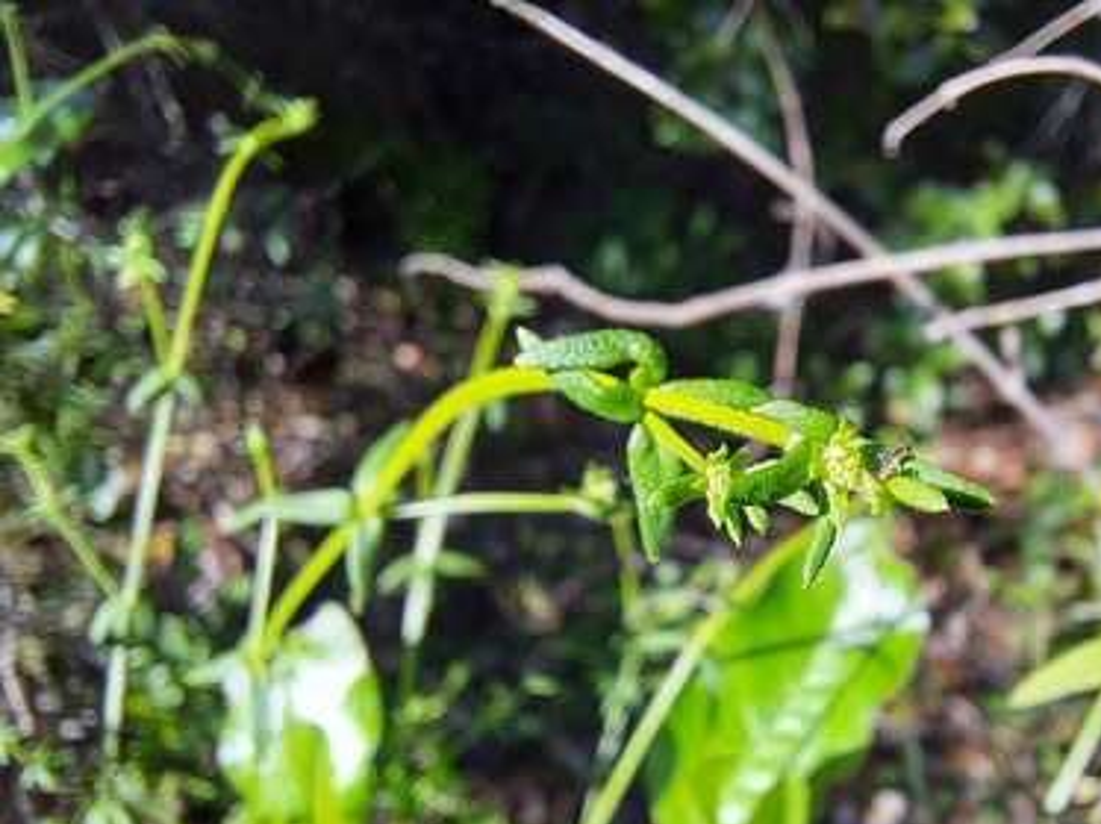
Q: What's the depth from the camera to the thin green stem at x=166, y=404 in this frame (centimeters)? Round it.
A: 36 cm
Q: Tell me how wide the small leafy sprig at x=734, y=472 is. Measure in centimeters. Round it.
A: 2 cm
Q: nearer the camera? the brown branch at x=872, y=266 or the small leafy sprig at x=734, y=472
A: the small leafy sprig
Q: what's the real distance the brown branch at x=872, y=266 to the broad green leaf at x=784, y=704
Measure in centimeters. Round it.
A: 8 cm
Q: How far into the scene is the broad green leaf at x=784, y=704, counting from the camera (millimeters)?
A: 402 mm
